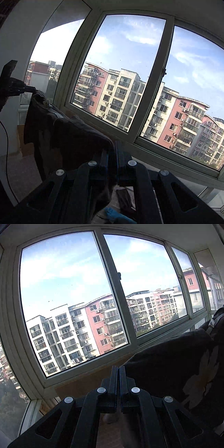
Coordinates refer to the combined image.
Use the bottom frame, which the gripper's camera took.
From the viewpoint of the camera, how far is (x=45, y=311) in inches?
18.99

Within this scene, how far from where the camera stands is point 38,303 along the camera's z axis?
1.508ft

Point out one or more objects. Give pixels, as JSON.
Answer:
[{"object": "dark garment", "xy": [180, 362]}, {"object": "large sliding window", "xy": [113, 293]}]

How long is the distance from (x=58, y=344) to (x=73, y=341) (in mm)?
92

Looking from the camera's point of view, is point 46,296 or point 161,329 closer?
point 46,296

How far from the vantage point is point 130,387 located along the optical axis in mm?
82

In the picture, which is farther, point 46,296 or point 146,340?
point 146,340

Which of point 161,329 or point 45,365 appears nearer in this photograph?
point 45,365

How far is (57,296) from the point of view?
491 mm

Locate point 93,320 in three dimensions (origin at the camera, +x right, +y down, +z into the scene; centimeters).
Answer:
(-10.0, -8.2, 57.2)

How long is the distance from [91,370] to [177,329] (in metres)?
0.688

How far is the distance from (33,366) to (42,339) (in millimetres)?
163

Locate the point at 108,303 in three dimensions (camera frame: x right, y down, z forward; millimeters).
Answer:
(-19, -182, 584)

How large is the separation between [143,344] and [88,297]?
432 millimetres

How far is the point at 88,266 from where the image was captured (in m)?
0.516

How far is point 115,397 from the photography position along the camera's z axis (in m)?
0.071

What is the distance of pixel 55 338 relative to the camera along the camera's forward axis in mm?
517

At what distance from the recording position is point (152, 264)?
641 millimetres
